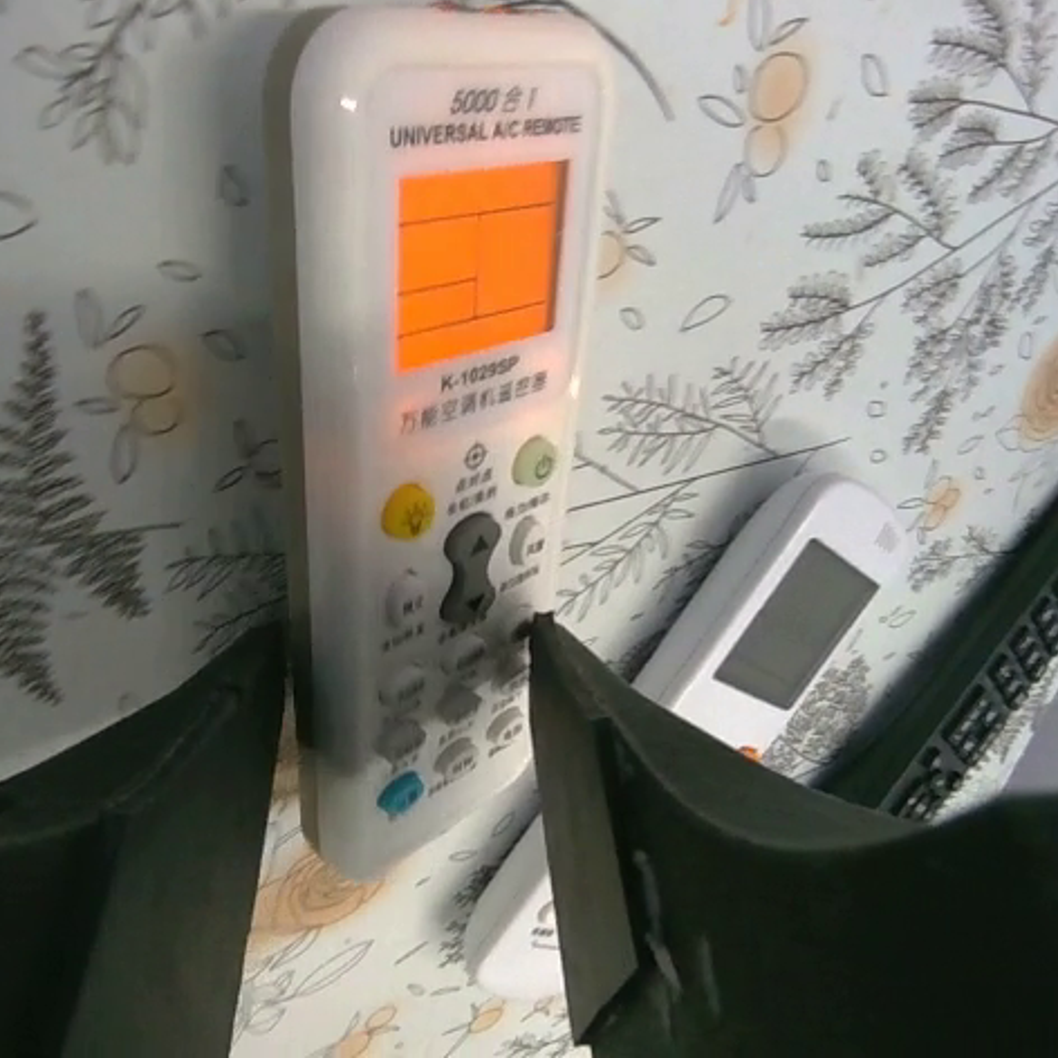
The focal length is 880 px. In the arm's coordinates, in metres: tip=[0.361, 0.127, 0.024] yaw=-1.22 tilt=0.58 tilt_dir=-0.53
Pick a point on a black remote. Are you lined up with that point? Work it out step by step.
Black remote: at (913, 754)
Spot straight below the gripper: (405, 643)
Error right in the picture: about 0.176 m
Error up in the picture: about -0.103 m
Picture right, in the arm's axes = (cos(yaw), sin(yaw)) = (cos(-1.22), sin(-1.22)) = (0.344, -0.939)
Picture up, in the arm's axes = (-sin(yaw), cos(yaw)) = (0.939, 0.344)
Move = error right * picture right + error up * picture up = 0.176 * (0.344, -0.939) + (-0.103) * (0.939, 0.344) = (-0.036, -0.201) m
Target = tip + move = (0.361, 0.127) + (-0.036, -0.201) = (0.325, -0.074) m
Distance to move = sqrt((-0.036)^2 + (-0.201)^2) = 0.204 m
Lined up (within 0.02 m)? 0.204 >= 0.02, so no
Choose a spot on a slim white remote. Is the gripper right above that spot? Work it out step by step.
Slim white remote: at (435, 137)
Spot straight below the gripper: (405, 643)
Error right in the picture: about -0.003 m
Error up in the picture: about 0.080 m
Picture right, in the arm's axes = (cos(yaw), sin(yaw)) = (cos(-1.22), sin(-1.22)) = (0.344, -0.939)
Picture up, in the arm's axes = (-sin(yaw), cos(yaw)) = (0.939, 0.344)
Move = error right * picture right + error up * picture up = -0.003 * (0.344, -0.939) + 0.080 * (0.939, 0.344) = (0.074, 0.030) m
Target = tip + move = (0.361, 0.127) + (0.074, 0.030) = (0.435, 0.157) m
Distance to move = sqrt(0.074^2 + 0.030^2) = 0.080 m
Lined up (within 0.02 m)? 0.080 >= 0.02, so no
